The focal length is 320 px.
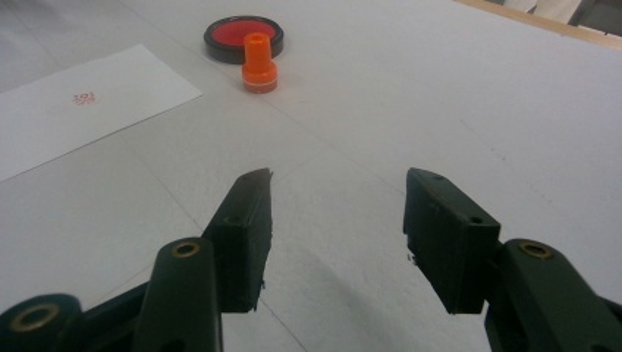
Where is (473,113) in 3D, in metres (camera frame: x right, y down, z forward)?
(0.117, -0.044, 0.228)

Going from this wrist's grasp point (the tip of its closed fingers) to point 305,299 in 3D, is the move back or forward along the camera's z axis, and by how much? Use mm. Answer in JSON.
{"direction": "forward", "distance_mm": 23}

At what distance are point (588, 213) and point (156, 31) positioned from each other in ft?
1.197

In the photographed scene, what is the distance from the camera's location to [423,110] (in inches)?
9.00

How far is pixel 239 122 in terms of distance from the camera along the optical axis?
21.5cm

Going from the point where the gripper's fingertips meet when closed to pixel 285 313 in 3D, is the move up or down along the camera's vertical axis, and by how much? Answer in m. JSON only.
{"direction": "down", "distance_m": 0.050}

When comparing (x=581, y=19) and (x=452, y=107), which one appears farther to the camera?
(x=581, y=19)

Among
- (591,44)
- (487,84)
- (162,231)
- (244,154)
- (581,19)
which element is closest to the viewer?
(162,231)

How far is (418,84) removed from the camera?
0.252 metres

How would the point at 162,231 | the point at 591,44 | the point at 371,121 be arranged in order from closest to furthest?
the point at 162,231 < the point at 371,121 < the point at 591,44

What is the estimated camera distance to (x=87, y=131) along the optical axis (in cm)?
20.5

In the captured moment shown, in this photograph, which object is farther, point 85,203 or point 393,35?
point 393,35

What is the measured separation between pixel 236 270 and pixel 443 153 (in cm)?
16.6

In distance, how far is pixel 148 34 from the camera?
0.300 meters

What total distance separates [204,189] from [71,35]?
0.245m

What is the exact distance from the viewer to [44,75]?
0.247 metres

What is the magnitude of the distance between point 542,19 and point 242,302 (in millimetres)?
487

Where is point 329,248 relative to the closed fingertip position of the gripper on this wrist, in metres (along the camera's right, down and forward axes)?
(0.000, 0.028, 0.040)

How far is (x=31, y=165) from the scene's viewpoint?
0.183 meters

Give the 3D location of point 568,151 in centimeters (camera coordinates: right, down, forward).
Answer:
(16.7, -1.5, 20.4)

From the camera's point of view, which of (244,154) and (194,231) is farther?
(244,154)

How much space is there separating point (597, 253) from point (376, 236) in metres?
0.109

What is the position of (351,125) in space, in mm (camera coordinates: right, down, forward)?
(28, -34, 215)

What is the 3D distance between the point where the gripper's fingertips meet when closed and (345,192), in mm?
64

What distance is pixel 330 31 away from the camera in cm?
31.3

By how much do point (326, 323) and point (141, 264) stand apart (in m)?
0.087

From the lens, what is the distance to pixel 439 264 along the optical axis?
7.9 centimetres
